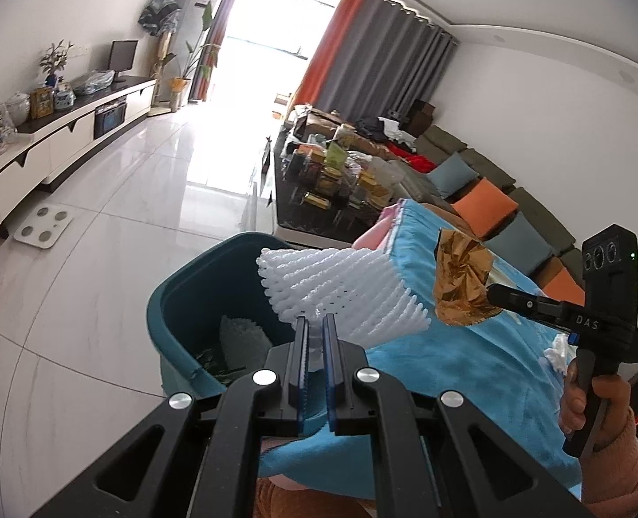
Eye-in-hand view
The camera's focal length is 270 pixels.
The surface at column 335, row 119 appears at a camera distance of 101.5 inches.
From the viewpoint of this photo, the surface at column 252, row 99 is 125.0 inches away.
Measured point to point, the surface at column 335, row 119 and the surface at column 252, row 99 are 55.4 inches apart.
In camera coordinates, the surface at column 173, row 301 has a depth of 9.0 inches.
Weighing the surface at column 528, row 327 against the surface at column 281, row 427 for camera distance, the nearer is the surface at column 281, row 427.
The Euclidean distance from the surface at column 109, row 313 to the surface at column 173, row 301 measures 31.0 inches.
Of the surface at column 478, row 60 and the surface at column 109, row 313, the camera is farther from the surface at column 478, row 60.
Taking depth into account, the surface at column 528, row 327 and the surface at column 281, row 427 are 17.4 inches apart.
